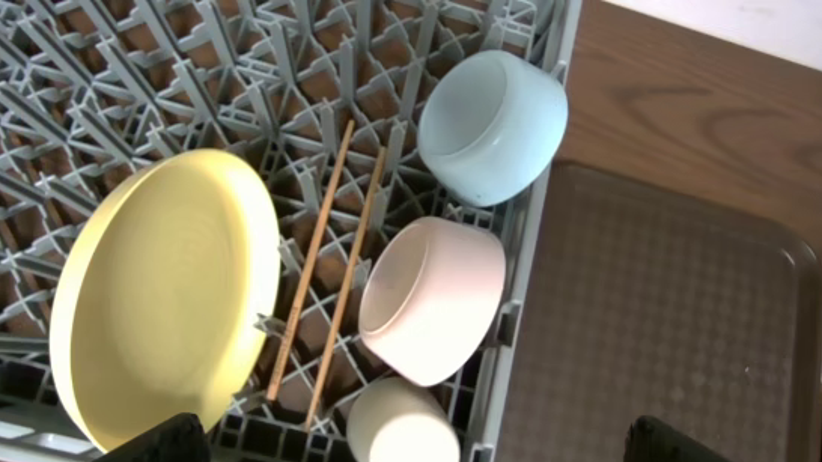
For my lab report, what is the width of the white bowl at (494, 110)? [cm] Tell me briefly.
The breadth of the white bowl at (494, 110) is about 10.4 centimetres.

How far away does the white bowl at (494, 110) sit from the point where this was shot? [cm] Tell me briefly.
The depth of the white bowl at (494, 110) is 32.9 centimetres.

